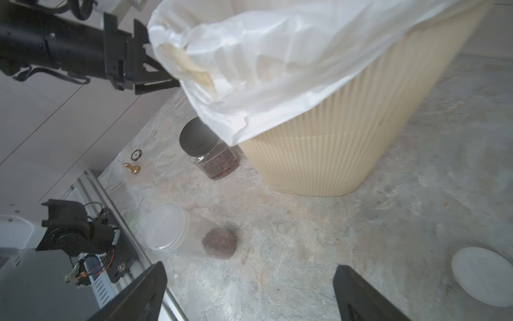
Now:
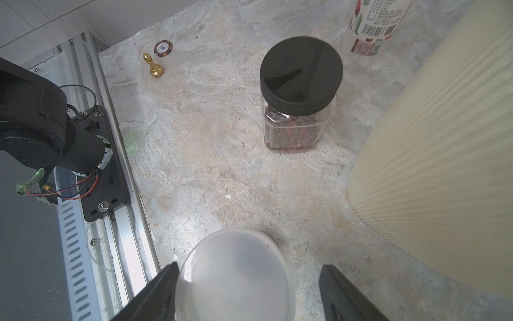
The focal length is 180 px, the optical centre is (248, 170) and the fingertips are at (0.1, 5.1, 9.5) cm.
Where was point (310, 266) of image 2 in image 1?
[257, 235]
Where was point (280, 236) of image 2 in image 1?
[234, 227]
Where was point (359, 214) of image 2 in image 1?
[274, 188]
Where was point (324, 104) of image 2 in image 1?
[216, 141]
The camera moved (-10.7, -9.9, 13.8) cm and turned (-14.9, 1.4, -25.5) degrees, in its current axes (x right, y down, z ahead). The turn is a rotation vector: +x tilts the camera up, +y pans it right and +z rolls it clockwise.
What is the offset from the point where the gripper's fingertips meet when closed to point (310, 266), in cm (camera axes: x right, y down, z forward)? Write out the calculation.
In image 1: (257, 235)
Lens distortion: small
With the camera's turn undone = (257, 235) rotated by (14.9, -1.4, 25.5) degrees = (235, 184)
Shift in y = 184 - 266 = -82 px
Pixels from centre = 184 - 170 = 14 px
Depth = (focal length * move down - pixels from centre * move ahead) / shift = (180 * (-9.9) - 14 * 13.8) / (-82) = (-1782 - 193.2) / (-82) = -1975.2 / (-82) = 24.1 cm
Right of the camera: about 8.2 cm
Down from the camera: about 12.1 cm
From the fingertips = (right, down, depth) - fingertips = (8.2, 12.1, 24.1) - (0.1, 5.1, 9.5) = (8.1, 7.0, 14.6) cm
Between the fingers? no
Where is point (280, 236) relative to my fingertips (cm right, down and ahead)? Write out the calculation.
In image 1: (234, 227)
Lens distortion: small
With the camera's turn undone = (234, 227) rotated by (14.9, -1.4, 25.5) degrees = (218, 168)
Shift in y = 168 - 236 = -68 px
Pixels from centre = 168 - 170 = -2 px
Depth = (focal length * move down - pixels from centre * move ahead) / shift = (180 * (-9.9) - (-2) * 13.8) / (-68) = (-1782 - (-27.6)) / (-68) = -1754.4 / (-68) = 25.8 cm
Right of the camera: about 4.5 cm
Down from the camera: about 8.8 cm
From the fingertips = (right, down, depth) - fingertips = (4.5, 8.8, 25.8) - (0.1, 5.1, 9.5) = (4.4, 3.7, 16.3) cm
Between the fingers? no
